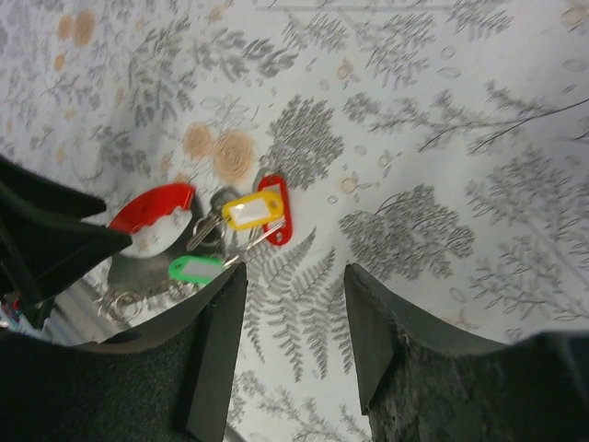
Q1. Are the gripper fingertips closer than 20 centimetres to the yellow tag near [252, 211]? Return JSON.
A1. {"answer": true}

